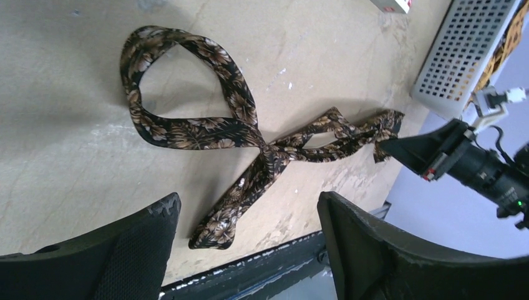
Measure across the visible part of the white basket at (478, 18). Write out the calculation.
True size ~ 10.8 cm
Edges: (437, 35), (488, 62)
Size in pixels = sqrt((488 - 437)**2 + (62 - 35)**2) = 58 px
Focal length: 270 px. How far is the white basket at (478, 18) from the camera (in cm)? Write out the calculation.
Depth = focal length * true size / size in pixels = 270 * 10.8 / 58 = 50.3 cm
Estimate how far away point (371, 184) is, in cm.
63.5
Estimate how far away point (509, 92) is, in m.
0.353
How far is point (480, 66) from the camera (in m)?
0.453
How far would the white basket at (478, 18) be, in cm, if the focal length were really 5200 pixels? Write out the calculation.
Depth = focal length * true size / size in pixels = 5200 * 10.8 / 58 = 968.3 cm
